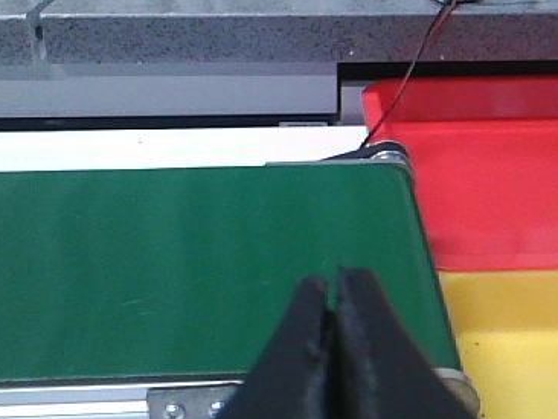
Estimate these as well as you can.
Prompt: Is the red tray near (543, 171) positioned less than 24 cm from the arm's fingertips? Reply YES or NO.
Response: NO

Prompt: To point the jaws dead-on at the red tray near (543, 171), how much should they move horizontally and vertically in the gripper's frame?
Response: 14.8 cm to the right, 13.9 cm down

